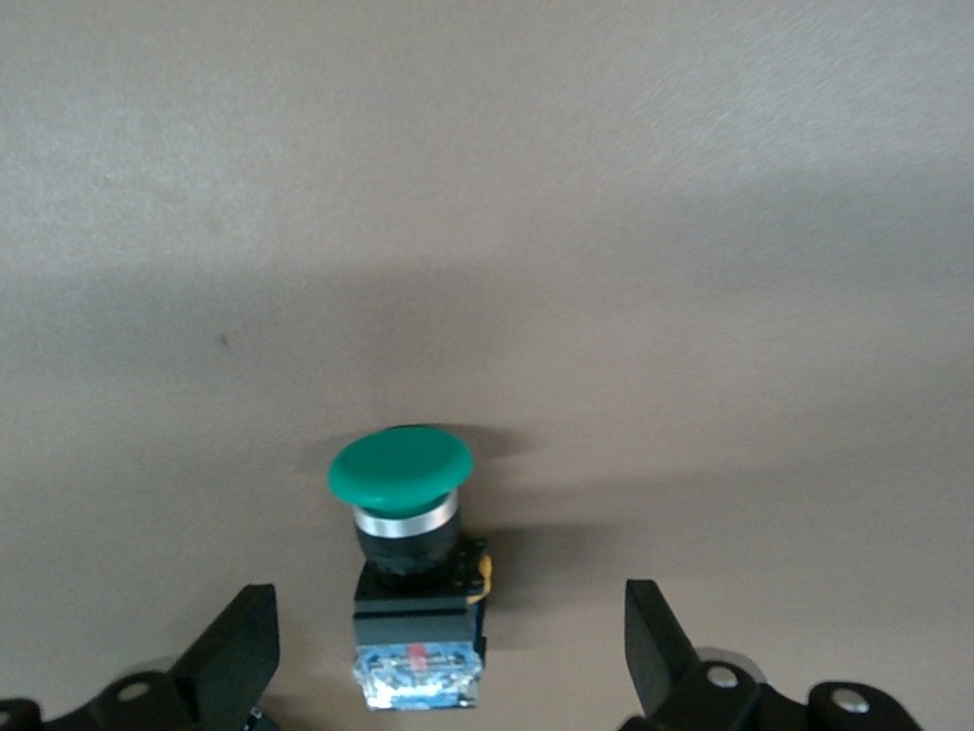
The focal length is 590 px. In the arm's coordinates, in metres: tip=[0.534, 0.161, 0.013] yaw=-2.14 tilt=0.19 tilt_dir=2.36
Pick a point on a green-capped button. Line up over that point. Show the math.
Green-capped button: pixel (405, 571)
Spot straight below the gripper: (454, 595)
Offset right in the image ≈ -0.013 m
Offset up in the image ≈ 0.009 m
Image right, in the arm's axes = (cos(yaw), sin(yaw)) = (cos(-2.14), sin(-2.14)) = (-0.539, -0.842)
Image up, in the arm's axes = (-sin(yaw), cos(yaw)) = (0.842, -0.539)
Move = offset right × image right + offset up × image up = -0.013 × (-0.539, -0.842) + 0.009 × (0.842, -0.539) = (0.015, 0.006) m
Goal = tip + move = (0.534, 0.161) + (0.015, 0.006) = (0.549, 0.167) m
Distance to move = √(0.015² + 0.006²) = 0.016 m
Lined up before moving (within 0.02 m)? 0.016 < 0.02, so yes
